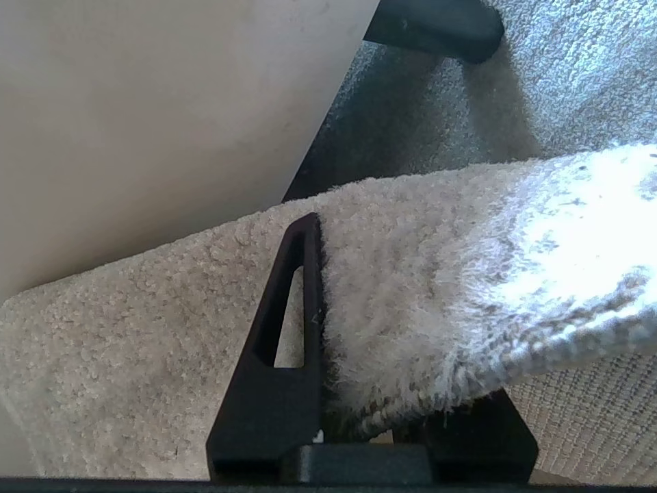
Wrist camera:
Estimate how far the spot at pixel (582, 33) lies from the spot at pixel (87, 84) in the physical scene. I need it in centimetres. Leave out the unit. 25.5
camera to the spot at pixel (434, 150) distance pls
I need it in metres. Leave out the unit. 0.326
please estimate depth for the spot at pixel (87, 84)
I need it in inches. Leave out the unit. 5.0
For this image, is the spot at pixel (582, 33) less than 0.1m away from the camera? No
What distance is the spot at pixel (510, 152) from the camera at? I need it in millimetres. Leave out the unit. 291
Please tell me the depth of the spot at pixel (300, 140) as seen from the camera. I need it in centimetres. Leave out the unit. 19.3
